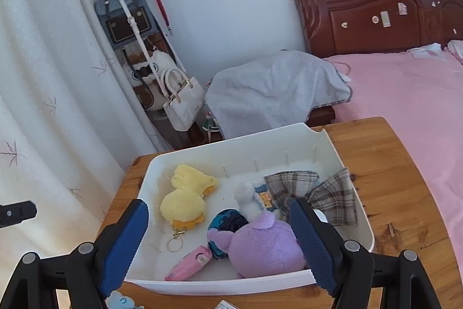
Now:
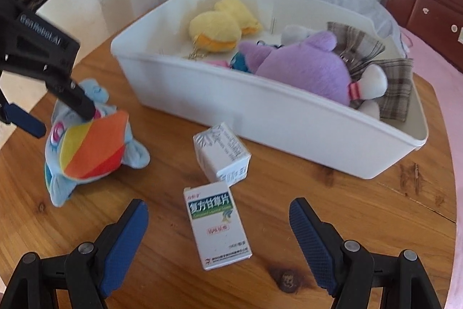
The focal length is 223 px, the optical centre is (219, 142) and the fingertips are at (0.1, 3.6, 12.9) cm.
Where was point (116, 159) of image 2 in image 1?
out of view
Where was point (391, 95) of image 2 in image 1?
[339, 205]
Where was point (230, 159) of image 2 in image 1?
out of view
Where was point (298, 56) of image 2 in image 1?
[251, 245]
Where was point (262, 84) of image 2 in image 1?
[234, 284]
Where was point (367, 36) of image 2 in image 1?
[300, 176]
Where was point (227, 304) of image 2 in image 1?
out of view
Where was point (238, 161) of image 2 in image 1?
out of view
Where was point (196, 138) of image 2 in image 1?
out of view
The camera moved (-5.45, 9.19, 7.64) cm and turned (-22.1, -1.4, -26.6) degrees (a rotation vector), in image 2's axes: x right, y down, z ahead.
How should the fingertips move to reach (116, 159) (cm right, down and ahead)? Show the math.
Match in image 1: out of view, so can't triangulate
Depth by eye ≈ 15.7 cm
Right of the camera ≈ -7.8 cm
Down from the camera ≈ 1.3 cm
From the fingertips = (right, down, depth) - fingertips = (-7.8, 1.3, 15.7) - (0.1, 3.6, 12.9) = (-7.9, -2.3, 2.8) cm
Between the fingers? no
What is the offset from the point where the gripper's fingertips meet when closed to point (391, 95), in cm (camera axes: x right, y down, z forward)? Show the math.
Match in image 1: (339, 205)
Lens distortion: too large to triangulate
Depth by eye ≈ 16.1 cm
Right of the camera ≈ 16.3 cm
Down from the camera ≈ -4.4 cm
From the fingertips = (right, down, depth) - fingertips = (16.3, -4.4, 16.1) - (0.1, 3.6, 12.9) = (16.2, -8.0, 3.2) cm
Between the fingers? no
